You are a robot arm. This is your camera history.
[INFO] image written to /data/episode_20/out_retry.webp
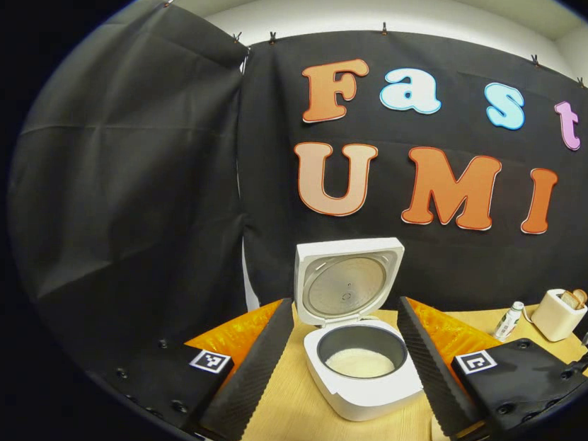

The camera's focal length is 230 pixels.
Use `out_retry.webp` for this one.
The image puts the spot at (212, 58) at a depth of 0.713 m.
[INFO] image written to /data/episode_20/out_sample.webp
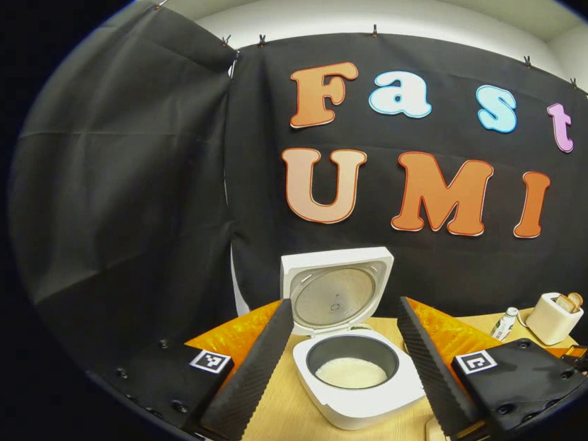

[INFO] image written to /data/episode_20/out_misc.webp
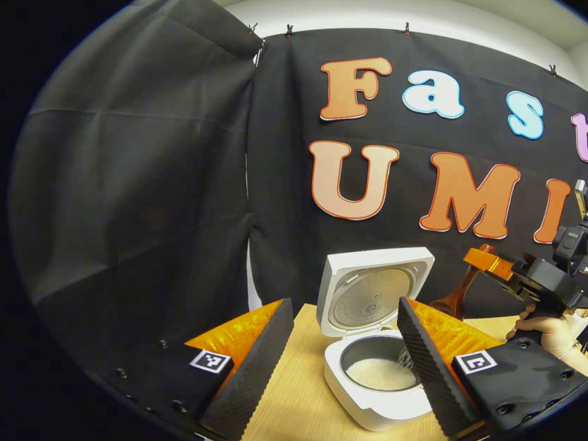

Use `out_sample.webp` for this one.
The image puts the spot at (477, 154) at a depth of 0.580 m.
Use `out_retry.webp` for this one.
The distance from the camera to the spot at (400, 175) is 0.728 m.
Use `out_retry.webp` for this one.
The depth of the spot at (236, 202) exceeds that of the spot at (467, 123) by 0.486 m.
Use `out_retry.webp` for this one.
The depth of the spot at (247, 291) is 1.128 m.
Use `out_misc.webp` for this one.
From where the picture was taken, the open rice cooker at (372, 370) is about 0.415 m away.
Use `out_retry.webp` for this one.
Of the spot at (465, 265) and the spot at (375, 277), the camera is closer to the spot at (375, 277).
